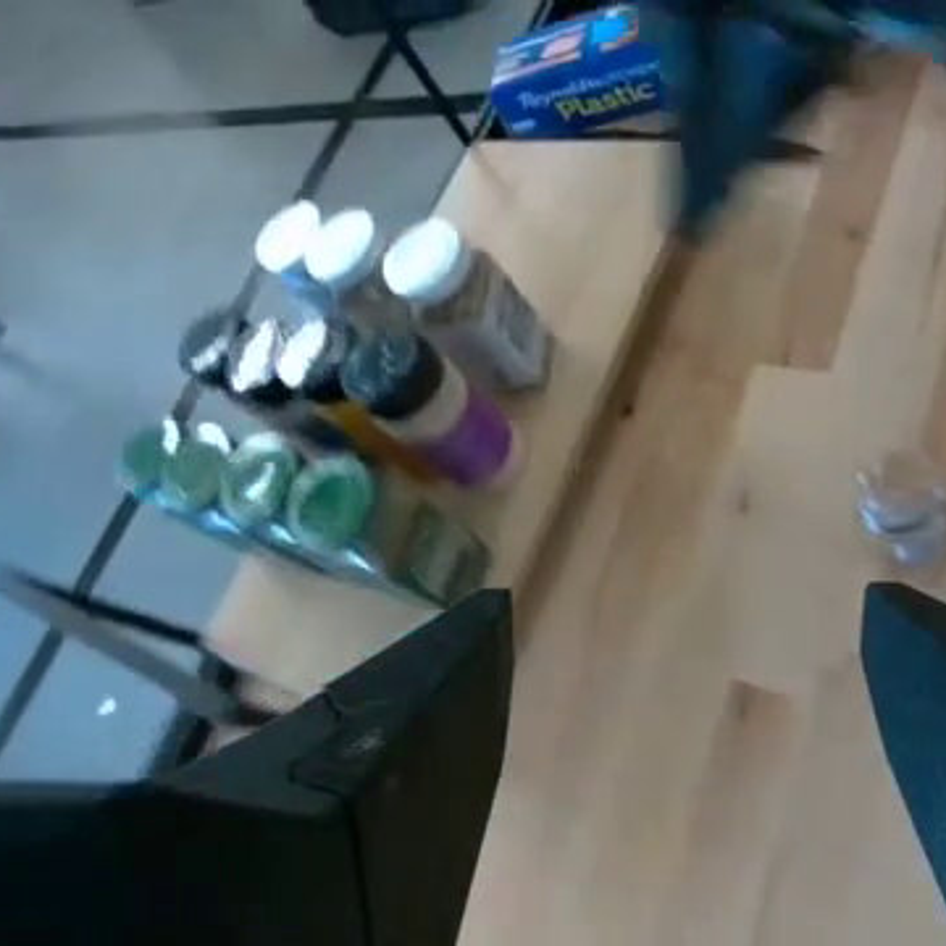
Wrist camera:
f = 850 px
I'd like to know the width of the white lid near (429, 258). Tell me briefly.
The real width of the white lid near (429, 258) is roughly 4.3 centimetres.

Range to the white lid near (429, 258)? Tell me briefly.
The camera sees the white lid near (429, 258) at a depth of 42.3 centimetres.

